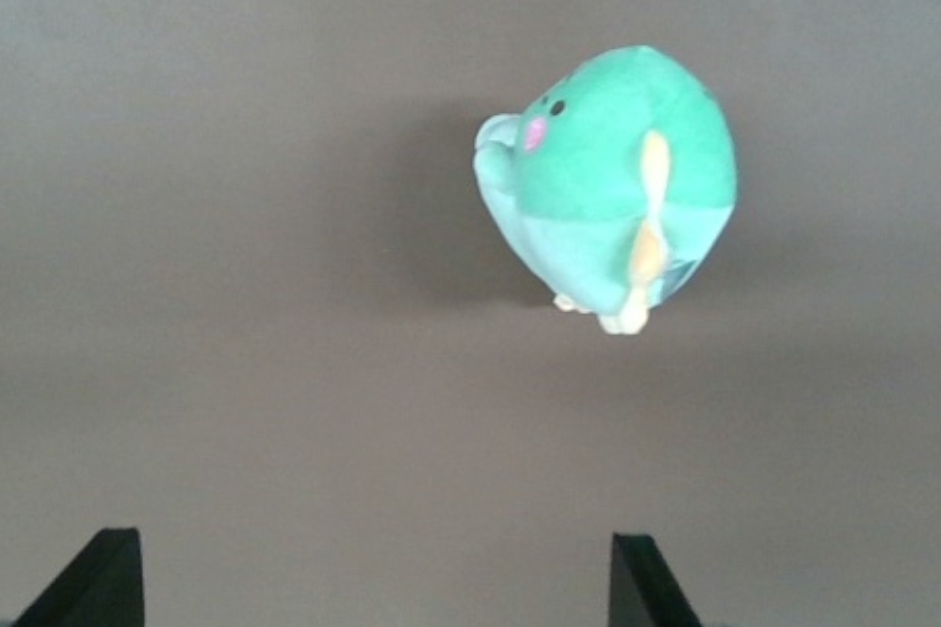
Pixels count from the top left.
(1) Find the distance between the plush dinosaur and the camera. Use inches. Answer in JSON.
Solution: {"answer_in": 13.7}
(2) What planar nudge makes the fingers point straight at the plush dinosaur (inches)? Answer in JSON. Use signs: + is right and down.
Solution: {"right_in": 3.4, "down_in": -2.8}
